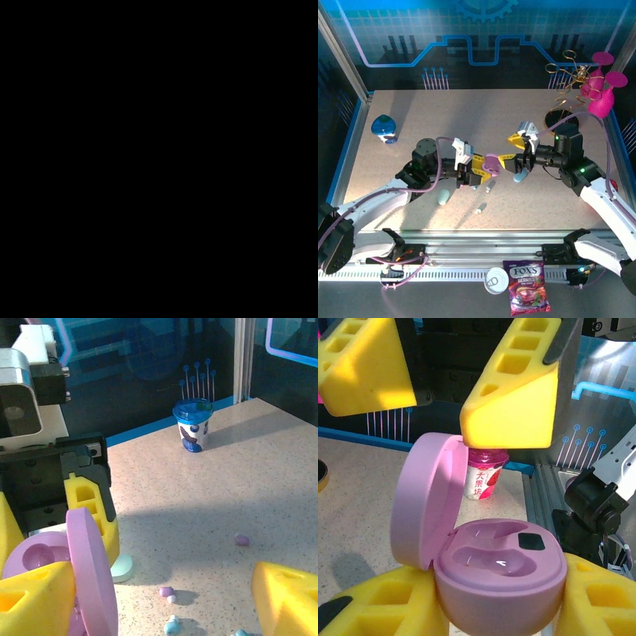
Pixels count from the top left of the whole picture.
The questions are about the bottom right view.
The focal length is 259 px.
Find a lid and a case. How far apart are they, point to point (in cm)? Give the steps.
Lid: at (424, 497), depth: about 5.8 cm
Case: at (497, 576), depth: about 6.2 cm
Offset in the image plane: about 2.5 cm
Depth offset = 6.2 - 5.8 = 0.4 cm
Total distance = sqrt(offset in the image plane^2 + depth offset^2) = sqrt(2.5^2 + 0.4^2) = 2.5 cm
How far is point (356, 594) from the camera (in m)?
0.063
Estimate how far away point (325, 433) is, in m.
0.690
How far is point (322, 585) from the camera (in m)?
0.333
